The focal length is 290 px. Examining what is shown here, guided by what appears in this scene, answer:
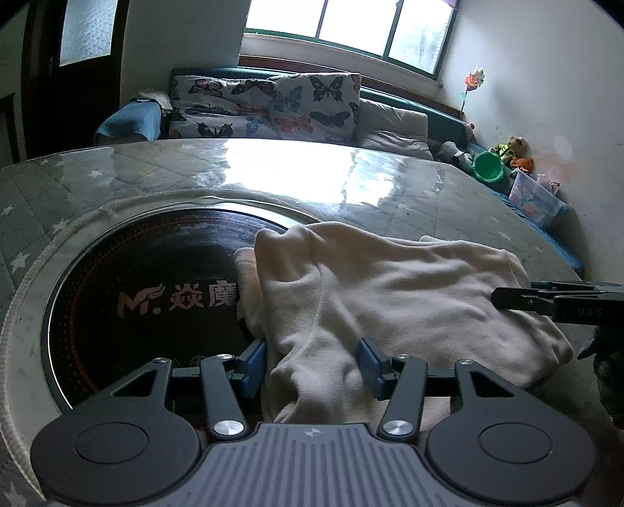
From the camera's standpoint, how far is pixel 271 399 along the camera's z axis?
129 millimetres

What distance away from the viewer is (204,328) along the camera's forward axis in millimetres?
175

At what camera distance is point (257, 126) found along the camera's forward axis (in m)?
1.410

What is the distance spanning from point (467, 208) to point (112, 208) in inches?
19.67

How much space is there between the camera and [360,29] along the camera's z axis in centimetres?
195.6

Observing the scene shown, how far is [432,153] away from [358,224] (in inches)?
81.56

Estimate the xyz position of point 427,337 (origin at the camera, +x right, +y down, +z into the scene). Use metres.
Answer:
(0.068, 0.038, 0.161)

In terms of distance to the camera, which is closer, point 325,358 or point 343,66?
point 325,358

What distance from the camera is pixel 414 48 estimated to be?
2.164m

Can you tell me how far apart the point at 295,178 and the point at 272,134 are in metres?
1.282

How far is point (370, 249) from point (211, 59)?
6.121 ft

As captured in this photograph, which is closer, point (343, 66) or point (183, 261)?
point (183, 261)

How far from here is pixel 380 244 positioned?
0.224 meters

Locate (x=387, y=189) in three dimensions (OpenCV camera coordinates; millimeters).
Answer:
(106, -119, 394)

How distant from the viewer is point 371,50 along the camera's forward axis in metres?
2.133

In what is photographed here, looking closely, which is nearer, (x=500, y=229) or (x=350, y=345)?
(x=350, y=345)

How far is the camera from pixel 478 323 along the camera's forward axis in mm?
188

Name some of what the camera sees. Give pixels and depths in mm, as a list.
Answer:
- black hob [136,281]: 188 mm
- green bucket [487,166]: 1785 mm
- cream garment [390,296]: 197 mm
